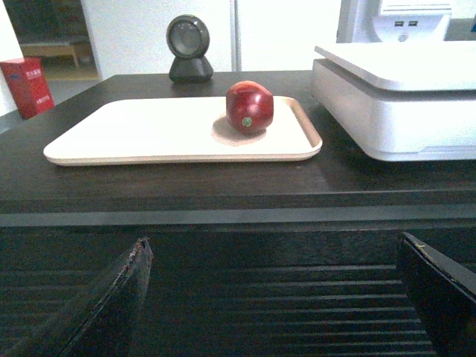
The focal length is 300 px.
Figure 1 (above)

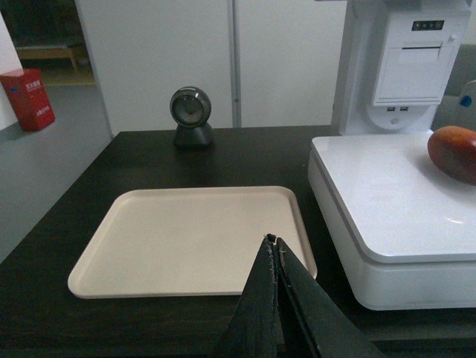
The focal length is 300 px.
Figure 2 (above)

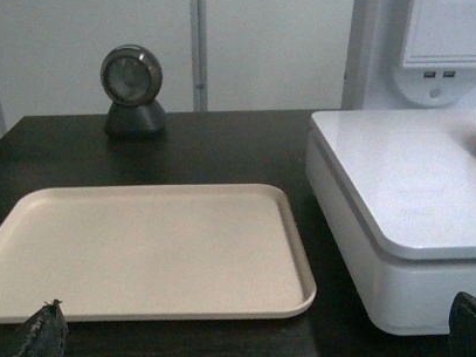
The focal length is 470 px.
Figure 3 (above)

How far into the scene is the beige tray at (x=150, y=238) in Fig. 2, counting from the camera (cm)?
43.8
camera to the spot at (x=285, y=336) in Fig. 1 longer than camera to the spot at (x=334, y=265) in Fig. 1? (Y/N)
Y
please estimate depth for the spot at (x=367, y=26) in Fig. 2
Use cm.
49.6
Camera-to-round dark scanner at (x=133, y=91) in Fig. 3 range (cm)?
72.2
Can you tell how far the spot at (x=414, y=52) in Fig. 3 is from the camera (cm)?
57.8
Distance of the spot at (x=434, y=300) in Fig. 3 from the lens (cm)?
32.5
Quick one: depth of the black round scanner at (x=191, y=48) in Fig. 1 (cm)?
65.8
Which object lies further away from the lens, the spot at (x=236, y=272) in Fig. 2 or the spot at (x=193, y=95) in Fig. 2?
spot at (x=193, y=95) in Fig. 2
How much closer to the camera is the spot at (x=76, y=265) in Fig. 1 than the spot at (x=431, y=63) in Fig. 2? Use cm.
19.8
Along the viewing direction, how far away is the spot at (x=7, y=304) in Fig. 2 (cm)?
35.2
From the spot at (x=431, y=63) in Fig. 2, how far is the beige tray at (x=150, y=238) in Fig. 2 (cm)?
53.2
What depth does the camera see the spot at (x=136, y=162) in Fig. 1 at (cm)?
32.3
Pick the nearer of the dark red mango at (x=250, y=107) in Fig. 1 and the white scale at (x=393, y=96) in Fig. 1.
white scale
